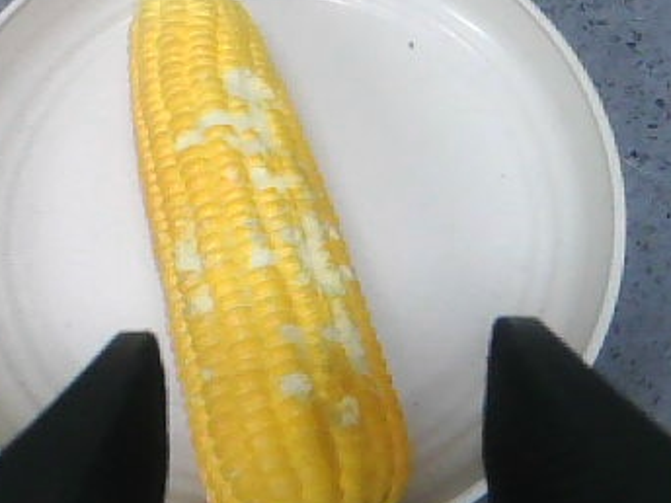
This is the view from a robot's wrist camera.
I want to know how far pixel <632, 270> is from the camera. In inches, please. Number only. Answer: 11.0
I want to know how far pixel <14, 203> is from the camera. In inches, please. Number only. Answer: 10.7
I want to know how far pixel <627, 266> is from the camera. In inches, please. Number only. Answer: 11.0
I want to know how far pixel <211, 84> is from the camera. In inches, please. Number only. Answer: 9.7
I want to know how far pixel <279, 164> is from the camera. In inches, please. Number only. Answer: 9.4
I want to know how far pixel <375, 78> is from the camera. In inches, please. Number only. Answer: 11.4
